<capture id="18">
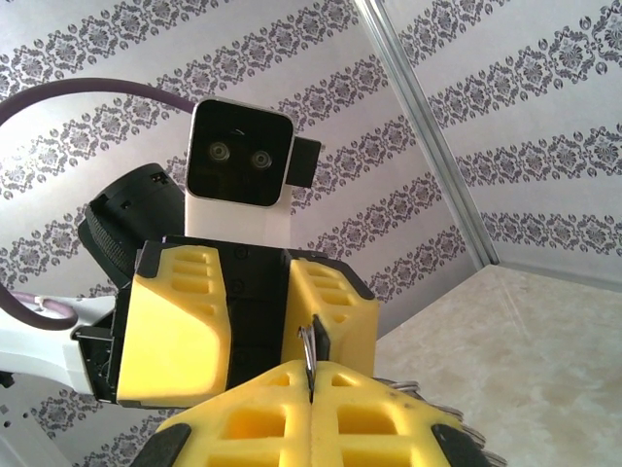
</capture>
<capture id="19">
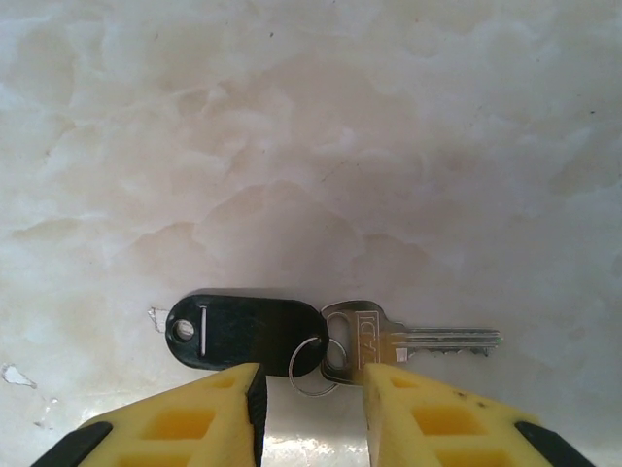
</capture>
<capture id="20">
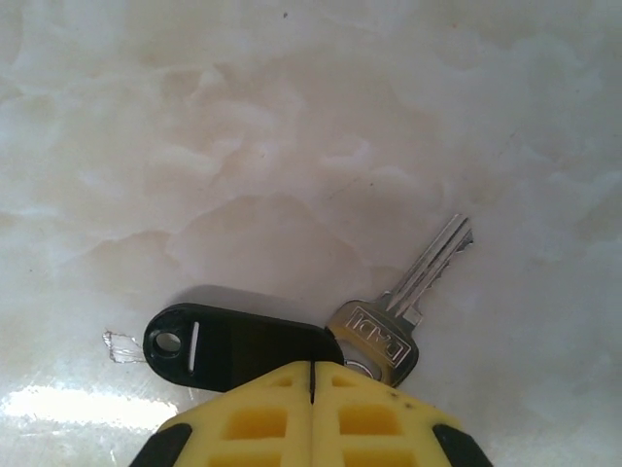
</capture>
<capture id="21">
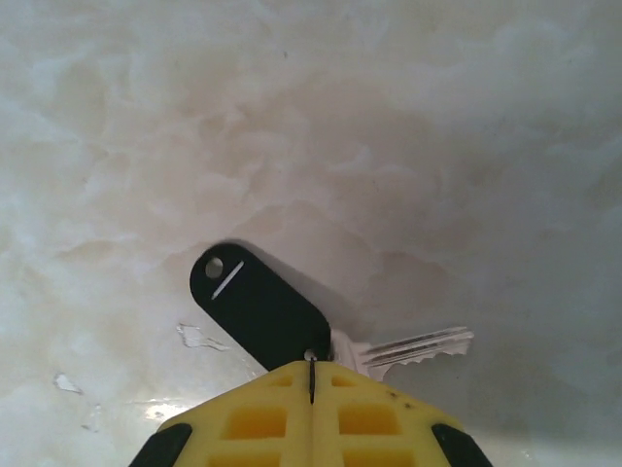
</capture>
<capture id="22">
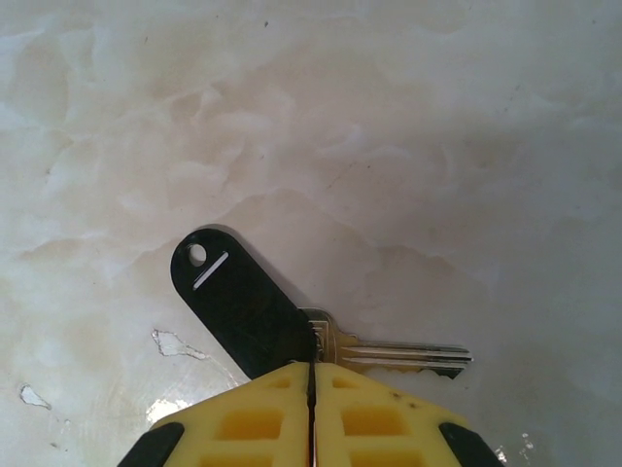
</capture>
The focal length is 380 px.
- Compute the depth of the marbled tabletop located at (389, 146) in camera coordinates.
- 9.7 cm
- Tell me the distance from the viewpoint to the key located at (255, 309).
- 10.3 cm
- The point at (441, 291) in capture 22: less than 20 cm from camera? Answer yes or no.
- yes
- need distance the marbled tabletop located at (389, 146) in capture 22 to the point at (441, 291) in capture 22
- 3.9 cm
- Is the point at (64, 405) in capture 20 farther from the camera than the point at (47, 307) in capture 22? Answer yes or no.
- no
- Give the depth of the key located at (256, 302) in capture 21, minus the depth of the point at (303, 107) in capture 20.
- 2.0 cm
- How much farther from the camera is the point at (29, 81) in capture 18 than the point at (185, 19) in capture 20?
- 54.8 cm
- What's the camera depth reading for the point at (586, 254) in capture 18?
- 62.2 cm
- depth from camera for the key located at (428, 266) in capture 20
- 10.0 cm
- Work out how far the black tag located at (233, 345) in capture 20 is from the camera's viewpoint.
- 9.4 cm
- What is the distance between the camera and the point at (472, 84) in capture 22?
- 9.3 cm
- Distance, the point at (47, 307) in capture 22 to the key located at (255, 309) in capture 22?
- 6.8 cm
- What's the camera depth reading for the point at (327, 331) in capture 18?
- 10.3 cm
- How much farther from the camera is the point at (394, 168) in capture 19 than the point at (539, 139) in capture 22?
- 2.2 cm
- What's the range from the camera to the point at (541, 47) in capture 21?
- 10.3 cm
